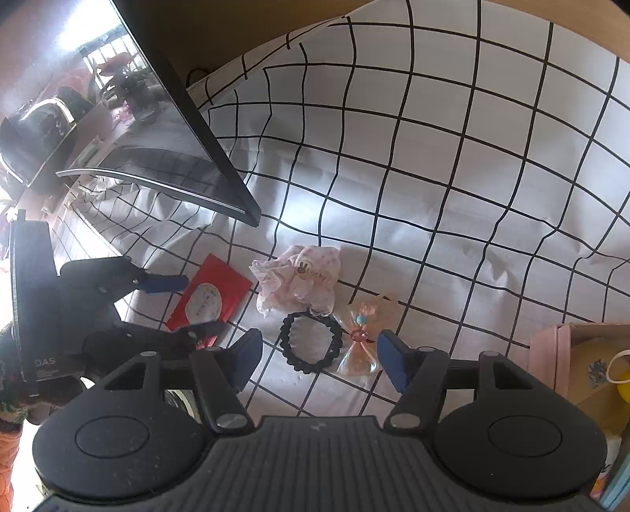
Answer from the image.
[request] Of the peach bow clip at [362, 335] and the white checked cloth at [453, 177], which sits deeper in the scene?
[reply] The peach bow clip.
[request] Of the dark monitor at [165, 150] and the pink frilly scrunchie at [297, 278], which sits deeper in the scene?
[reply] The pink frilly scrunchie.
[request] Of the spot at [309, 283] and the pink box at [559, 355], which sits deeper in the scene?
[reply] The spot at [309, 283].
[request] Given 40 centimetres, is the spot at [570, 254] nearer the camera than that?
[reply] Yep.
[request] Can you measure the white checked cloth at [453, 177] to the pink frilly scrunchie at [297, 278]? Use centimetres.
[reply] 14.5 centimetres.
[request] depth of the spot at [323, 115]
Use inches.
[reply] 8.8 inches.
